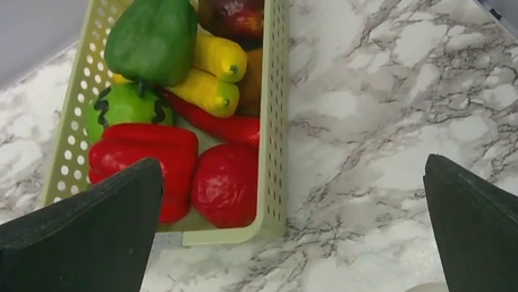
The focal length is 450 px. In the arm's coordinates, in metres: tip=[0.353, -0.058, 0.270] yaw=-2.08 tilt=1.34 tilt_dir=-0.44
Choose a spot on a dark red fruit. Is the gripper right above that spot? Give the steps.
Dark red fruit: pixel (234, 6)
Where the gripper would land: (388, 263)
Gap right in the picture: about -0.121 m
Gap up in the picture: about 0.236 m
Picture right, in the arm's axes = (cos(yaw), sin(yaw)) = (cos(-2.08), sin(-2.08)) = (-0.487, -0.873)
Picture up, in the arm's axes = (-sin(yaw), cos(yaw)) = (0.873, -0.487)
Move = gap right * picture right + gap up * picture up = -0.121 * (-0.487, -0.873) + 0.236 * (0.873, -0.487) = (0.265, -0.009) m
New position = tip + move = (0.353, -0.058) + (0.265, -0.009) = (0.618, -0.067) m
Distance to move = sqrt(0.265^2 + (-0.009)^2) = 0.265 m
Lined up (within 0.02 m)? 0.265 >= 0.02, so no
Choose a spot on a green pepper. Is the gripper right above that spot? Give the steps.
Green pepper: pixel (152, 33)
Where the gripper would land: (388, 263)
Gap right in the picture: about -0.175 m
Gap up in the picture: about 0.184 m
Picture right, in the arm's axes = (cos(yaw), sin(yaw)) = (cos(-2.08), sin(-2.08)) = (-0.487, -0.873)
Picture up, in the arm's axes = (-sin(yaw), cos(yaw)) = (0.873, -0.487)
Move = gap right * picture right + gap up * picture up = -0.175 * (-0.487, -0.873) + 0.184 * (0.873, -0.487) = (0.246, 0.063) m
New position = tip + move = (0.353, -0.058) + (0.246, 0.063) = (0.599, 0.005) m
Distance to move = sqrt(0.246^2 + 0.063^2) = 0.254 m
Lined up (within 0.02 m)? 0.254 >= 0.02, so no
